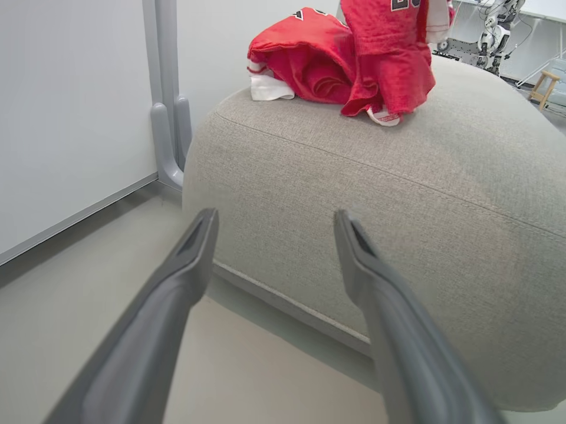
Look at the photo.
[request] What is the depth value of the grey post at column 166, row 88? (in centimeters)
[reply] 58.5
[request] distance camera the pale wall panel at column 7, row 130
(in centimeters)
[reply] 35.9
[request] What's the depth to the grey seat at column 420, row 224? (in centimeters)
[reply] 28.4
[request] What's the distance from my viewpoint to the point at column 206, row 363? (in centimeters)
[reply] 42.2
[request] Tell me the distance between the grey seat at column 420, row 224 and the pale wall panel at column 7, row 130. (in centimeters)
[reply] 53.3
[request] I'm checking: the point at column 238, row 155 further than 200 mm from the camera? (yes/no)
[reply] Yes.
